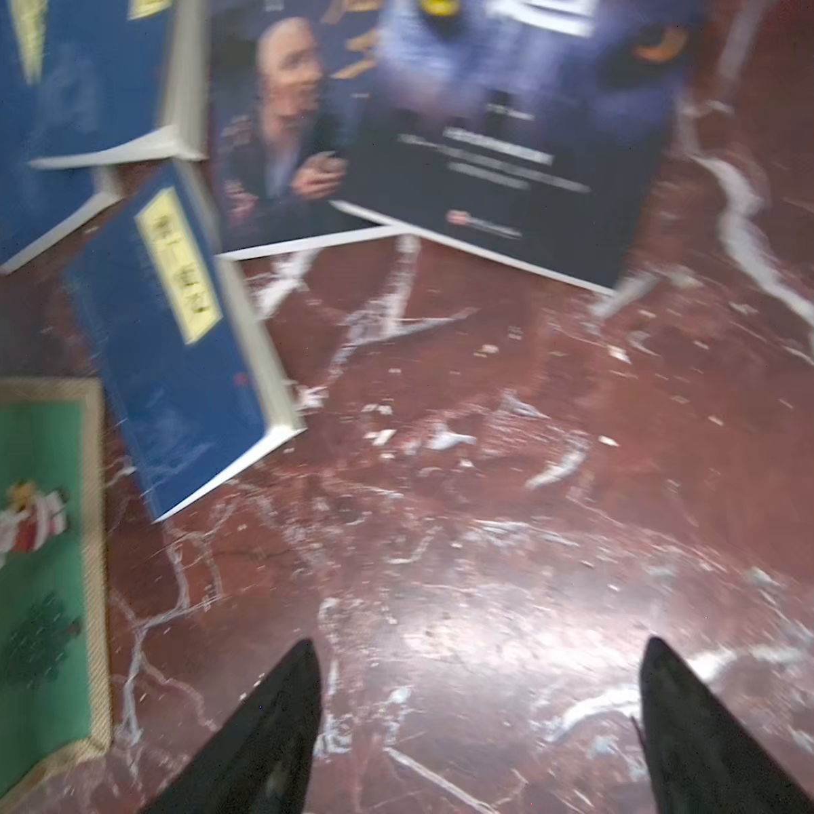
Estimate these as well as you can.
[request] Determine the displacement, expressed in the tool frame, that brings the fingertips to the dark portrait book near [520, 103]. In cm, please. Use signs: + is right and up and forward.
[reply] +1.9, +10.8, +18.9
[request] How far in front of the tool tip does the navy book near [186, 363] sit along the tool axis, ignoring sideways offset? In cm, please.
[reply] 20.6
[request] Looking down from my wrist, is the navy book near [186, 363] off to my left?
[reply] Yes
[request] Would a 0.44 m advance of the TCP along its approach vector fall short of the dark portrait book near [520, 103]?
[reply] No
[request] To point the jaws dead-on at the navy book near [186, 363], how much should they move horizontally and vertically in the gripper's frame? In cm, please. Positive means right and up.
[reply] -18.6, -2.2
